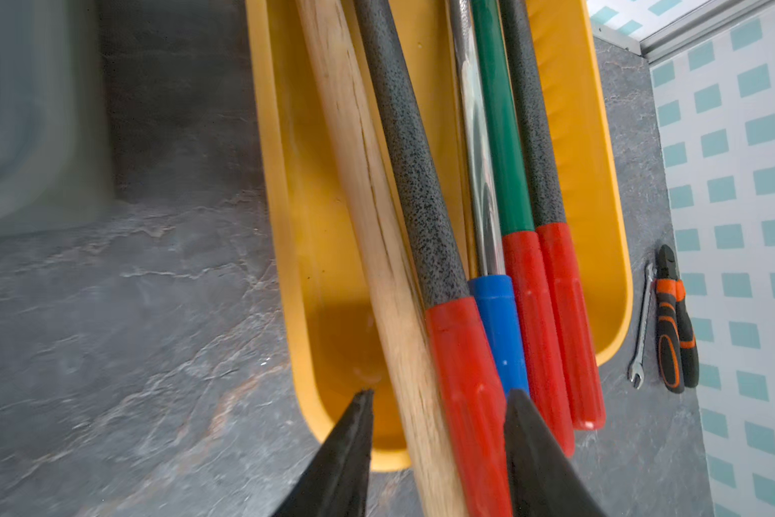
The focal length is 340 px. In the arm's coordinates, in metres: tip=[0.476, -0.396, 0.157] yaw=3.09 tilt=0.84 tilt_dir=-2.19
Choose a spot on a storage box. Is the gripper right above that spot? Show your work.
Storage box: at (316, 245)
Where the gripper would land: (322, 354)
Offset right in the image ≈ -0.010 m
Offset up in the image ≈ 0.063 m
Image right, in the arm's axes = (cos(yaw), sin(yaw)) = (cos(3.09), sin(3.09)) = (-0.999, 0.052)
Image up, in the arm's axes = (-sin(yaw), cos(yaw)) = (-0.052, -0.999)
Move = offset right × image right + offset up × image up = -0.010 × (-0.999, 0.052) + 0.063 × (-0.052, -0.999) = (0.007, -0.063) m
New position = tip + move = (0.476, -0.396) + (0.007, -0.063) = (0.483, -0.459) m
Length of the move = √(0.007² + (-0.063)²) = 0.063 m
Lined up (within 0.02 m)? 0.063 ≥ 0.02, so no
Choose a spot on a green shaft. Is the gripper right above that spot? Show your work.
Green shaft: at (500, 141)
Where the gripper would land: (322, 354)
Offset right in the image ≈ 0.095 m
Offset up in the image ≈ 0.130 m
Image right, in the arm's axes = (cos(yaw), sin(yaw)) = (cos(3.09), sin(3.09)) = (-0.999, 0.052)
Image up, in the arm's axes = (-sin(yaw), cos(yaw)) = (-0.052, -0.999)
Move = offset right × image right + offset up × image up = 0.095 × (-0.999, 0.052) + 0.130 × (-0.052, -0.999) = (-0.102, -0.125) m
New position = tip + move = (0.476, -0.396) + (-0.102, -0.125) = (0.374, -0.521) m
Length of the move = √((-0.102)² + (-0.125)²) = 0.161 m
Lined up (within 0.02 m)? 0.161 ≥ 0.02, so no
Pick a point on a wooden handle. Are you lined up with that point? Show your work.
Wooden handle: at (351, 141)
Where the gripper would land: (322, 354)
Offset right in the image ≈ -0.008 m (as if seen from straight overhead; perspective puts the point's pixel right of the landing spot)
Offset up in the image ≈ 0.107 m
Image right, in the arm's axes = (cos(yaw), sin(yaw)) = (cos(3.09), sin(3.09)) = (-0.999, 0.052)
Image up, in the arm's axes = (-sin(yaw), cos(yaw)) = (-0.052, -0.999)
Move = offset right × image right + offset up × image up = -0.008 × (-0.999, 0.052) + 0.107 × (-0.052, -0.999) = (0.002, -0.107) m
New position = tip + move = (0.476, -0.396) + (0.002, -0.107) = (0.478, -0.503) m
Length of the move = √(0.002² + (-0.107)²) = 0.107 m
Lined up (within 0.02 m)? 0.107 ≥ 0.02, so no
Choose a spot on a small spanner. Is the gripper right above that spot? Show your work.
Small spanner: at (643, 323)
Where the gripper would land: (322, 354)
Offset right in the image ≈ 0.361 m
Offset up in the image ≈ 0.007 m
Image right, in the arm's axes = (cos(yaw), sin(yaw)) = (cos(3.09), sin(3.09)) = (-0.999, 0.052)
Image up, in the arm's axes = (-sin(yaw), cos(yaw)) = (-0.052, -0.999)
Move = offset right × image right + offset up × image up = 0.361 × (-0.999, 0.052) + 0.007 × (-0.052, -0.999) = (-0.361, 0.012) m
New position = tip + move = (0.476, -0.396) + (-0.361, 0.012) = (0.115, -0.384) m
Length of the move = √((-0.361)² + 0.012²) = 0.361 m
Lined up (within 0.02 m)? 0.361 ≥ 0.02, so no
